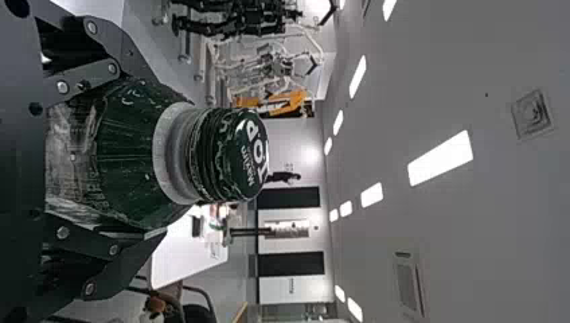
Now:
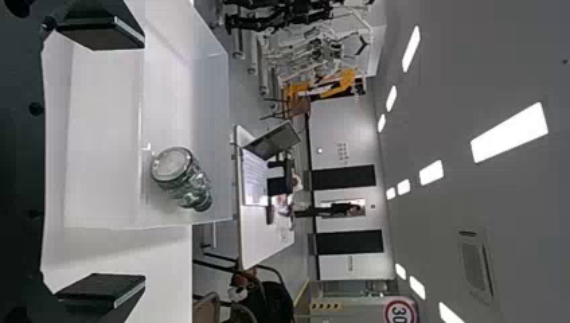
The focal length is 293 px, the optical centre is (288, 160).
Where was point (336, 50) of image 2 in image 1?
[287, 67]
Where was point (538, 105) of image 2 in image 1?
[465, 133]
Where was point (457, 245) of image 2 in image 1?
[393, 266]
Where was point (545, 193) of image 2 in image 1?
[470, 215]
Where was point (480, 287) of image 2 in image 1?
[414, 308]
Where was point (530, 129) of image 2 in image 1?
[458, 155]
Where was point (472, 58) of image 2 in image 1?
[411, 88]
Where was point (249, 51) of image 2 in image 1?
[197, 57]
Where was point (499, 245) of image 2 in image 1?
[430, 266]
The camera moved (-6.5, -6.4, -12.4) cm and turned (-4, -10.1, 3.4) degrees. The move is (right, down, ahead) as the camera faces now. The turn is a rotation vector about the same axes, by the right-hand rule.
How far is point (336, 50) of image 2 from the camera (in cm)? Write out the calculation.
Same point in image 1: (287, 67)
Lens distortion: small
Without the rotation = (287, 67) rotated by (4, 10.1, -3.4) degrees = (333, 41)
Shift in y = 41 − 50 = -9 px, too small to triangulate
Depth ≈ 420.5 cm
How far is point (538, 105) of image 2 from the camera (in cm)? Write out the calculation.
Same point in image 1: (465, 133)
Lens distortion: small
Without the rotation = (465, 133) rotated by (4, 10.1, -3.4) degrees = (544, 93)
Shift in y = 93 − 105 = -12 px
Pixels from centre = 93 − 160 = -67 px
Depth = (focal length × move down − pixels from centre × move ahead) ÷ shift = (293 × (-6.4) − (-67) × (-12.4)) ÷ (-12) = (-1875.2 − 830.8) ÷ (-12) = -2706 ÷ (-12) = 225.5 cm
